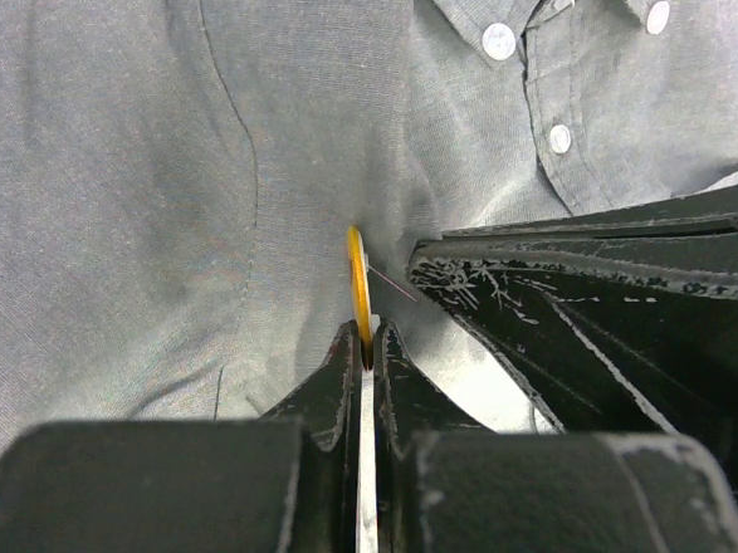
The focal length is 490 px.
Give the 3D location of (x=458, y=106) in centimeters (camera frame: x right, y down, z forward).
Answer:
(3.3, -6.3, 18.1)

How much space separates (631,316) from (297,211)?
0.110 m

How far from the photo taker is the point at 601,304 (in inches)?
3.76

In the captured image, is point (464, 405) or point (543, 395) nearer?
point (543, 395)

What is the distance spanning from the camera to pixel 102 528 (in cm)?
3.1

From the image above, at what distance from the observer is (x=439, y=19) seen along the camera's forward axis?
0.170 meters

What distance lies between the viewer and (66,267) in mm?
152

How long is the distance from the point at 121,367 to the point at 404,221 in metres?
0.110

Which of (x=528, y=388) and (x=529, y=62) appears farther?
(x=529, y=62)

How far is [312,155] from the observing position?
5.79 inches

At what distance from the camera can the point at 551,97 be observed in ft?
0.662

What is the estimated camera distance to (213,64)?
15.0 centimetres

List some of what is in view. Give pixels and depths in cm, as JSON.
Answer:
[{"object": "shirt", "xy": [155, 196], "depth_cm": 15.6}, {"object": "brooch", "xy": [360, 290], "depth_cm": 12.9}]

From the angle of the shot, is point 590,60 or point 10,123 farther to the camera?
point 590,60

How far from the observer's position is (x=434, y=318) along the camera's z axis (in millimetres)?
201

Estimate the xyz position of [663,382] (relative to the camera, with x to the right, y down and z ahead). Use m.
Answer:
(0.058, 0.021, 0.096)

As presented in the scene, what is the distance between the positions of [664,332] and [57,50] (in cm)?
16.4

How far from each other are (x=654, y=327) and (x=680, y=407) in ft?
0.059
